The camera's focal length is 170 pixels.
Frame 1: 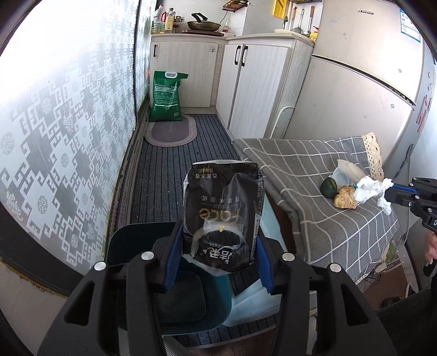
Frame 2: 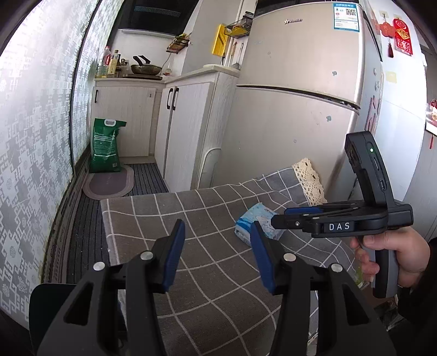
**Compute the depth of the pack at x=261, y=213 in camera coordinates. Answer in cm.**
22.1

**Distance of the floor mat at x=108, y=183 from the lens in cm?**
98.7

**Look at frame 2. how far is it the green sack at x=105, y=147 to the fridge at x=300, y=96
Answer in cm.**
126.3

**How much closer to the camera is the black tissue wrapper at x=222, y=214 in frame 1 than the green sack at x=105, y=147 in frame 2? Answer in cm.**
93.2

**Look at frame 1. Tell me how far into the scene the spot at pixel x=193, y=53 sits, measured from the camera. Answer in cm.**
101.8

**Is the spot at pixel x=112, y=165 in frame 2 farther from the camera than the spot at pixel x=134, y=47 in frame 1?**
Yep

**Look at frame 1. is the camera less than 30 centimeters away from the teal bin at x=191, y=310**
Nope

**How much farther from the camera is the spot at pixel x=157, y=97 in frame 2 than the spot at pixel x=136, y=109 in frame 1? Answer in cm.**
32.9

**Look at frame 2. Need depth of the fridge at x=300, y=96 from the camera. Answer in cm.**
30.0

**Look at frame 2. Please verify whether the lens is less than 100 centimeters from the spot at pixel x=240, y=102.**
Yep

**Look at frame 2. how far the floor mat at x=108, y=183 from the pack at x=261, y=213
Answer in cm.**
111.1

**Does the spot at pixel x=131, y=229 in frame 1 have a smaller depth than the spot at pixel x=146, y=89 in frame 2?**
Yep

